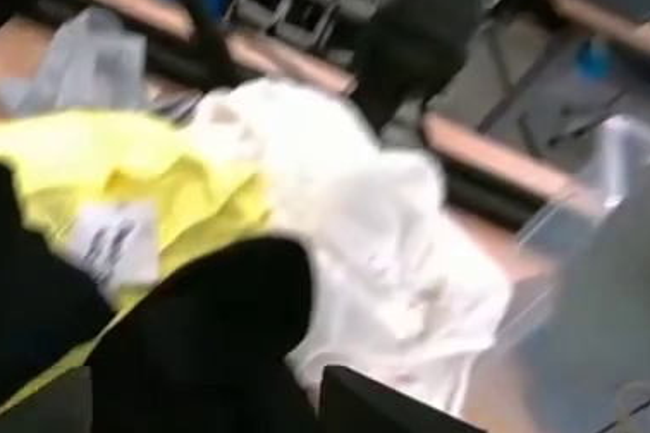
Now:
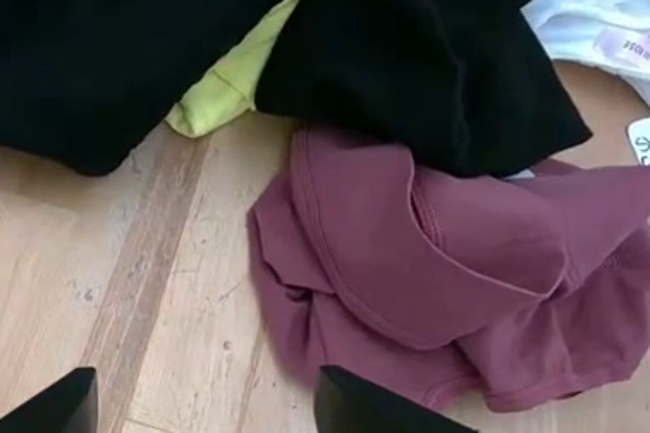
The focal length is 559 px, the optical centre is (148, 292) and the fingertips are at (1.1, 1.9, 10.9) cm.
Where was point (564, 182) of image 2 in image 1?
out of view
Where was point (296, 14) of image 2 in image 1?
[89, 358]
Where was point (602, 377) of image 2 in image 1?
out of view
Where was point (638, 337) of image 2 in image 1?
out of view
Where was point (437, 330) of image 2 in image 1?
out of view
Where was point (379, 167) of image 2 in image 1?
out of view
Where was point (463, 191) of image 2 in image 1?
out of view
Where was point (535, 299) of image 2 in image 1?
out of view
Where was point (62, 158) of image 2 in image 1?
out of view
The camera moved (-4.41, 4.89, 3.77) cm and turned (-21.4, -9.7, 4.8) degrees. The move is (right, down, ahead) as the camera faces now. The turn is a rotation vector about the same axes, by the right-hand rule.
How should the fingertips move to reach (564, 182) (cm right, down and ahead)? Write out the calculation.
Match in image 1: out of view, so can't triangulate
Estimated depth ≈ 22.2 cm
Right of the camera ≈ 16.8 cm
Down from the camera ≈ -4.4 cm
Offset = (right, down, depth) − fingertips = (16.8, -4.4, 22.2) − (1.1, 1.9, 10.9) = (15.7, -6.3, 11.3) cm
Would closing now pinch that exact spot? no
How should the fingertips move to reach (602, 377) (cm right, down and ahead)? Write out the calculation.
Match in image 1: out of view, so can't triangulate
Estimated depth ≈ 23.6 cm
Right of the camera ≈ 19.5 cm
Down from the camera ≈ 3.6 cm
Offset = (right, down, depth) − fingertips = (19.5, 3.6, 23.6) − (1.1, 1.9, 10.9) = (18.4, 1.7, 12.7) cm
Would closing now pinch that exact spot? no
